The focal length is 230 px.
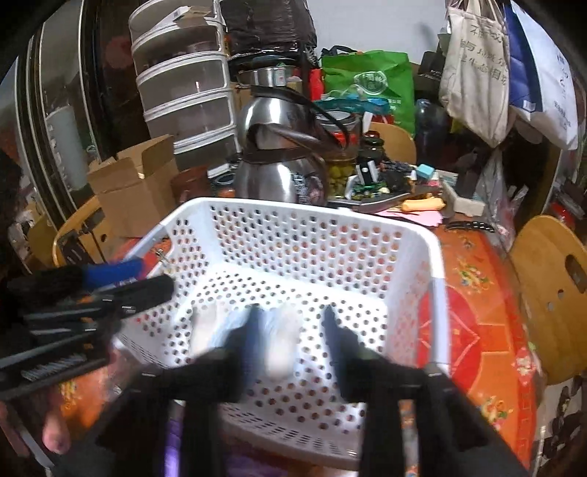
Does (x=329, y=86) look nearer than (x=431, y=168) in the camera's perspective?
No

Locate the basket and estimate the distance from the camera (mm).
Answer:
(293, 209), 239 mm

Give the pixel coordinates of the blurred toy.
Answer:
(278, 341)

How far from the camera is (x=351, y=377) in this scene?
0.082m

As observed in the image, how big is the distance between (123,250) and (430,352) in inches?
22.66

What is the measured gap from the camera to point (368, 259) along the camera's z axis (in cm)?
23.7

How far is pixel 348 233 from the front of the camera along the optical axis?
0.757 feet

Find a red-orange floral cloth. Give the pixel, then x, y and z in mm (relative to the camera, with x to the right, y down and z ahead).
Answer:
(477, 330), at (253, 106, 214)

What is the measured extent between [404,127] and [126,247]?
1.003m

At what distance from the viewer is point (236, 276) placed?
0.329 metres

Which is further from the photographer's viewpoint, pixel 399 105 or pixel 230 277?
pixel 399 105

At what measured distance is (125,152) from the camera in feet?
1.361

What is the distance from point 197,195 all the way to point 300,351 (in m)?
0.337

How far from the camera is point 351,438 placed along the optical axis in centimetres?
15.0

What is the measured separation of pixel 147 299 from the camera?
0.348 ft

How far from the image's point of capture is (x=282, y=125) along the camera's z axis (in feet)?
0.851

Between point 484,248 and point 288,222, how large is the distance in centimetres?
38.9

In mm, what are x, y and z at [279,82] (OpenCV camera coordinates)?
(-17, -239, 250)

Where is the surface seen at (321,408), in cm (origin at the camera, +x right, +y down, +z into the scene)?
(2.9, 15.2, 17.9)

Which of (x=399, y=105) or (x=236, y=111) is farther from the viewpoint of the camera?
(x=399, y=105)
